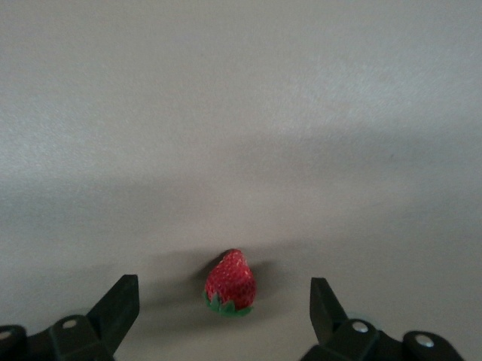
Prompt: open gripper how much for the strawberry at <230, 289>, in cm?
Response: around 2.8 cm

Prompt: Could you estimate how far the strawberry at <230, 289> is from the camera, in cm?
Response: around 16.3 cm

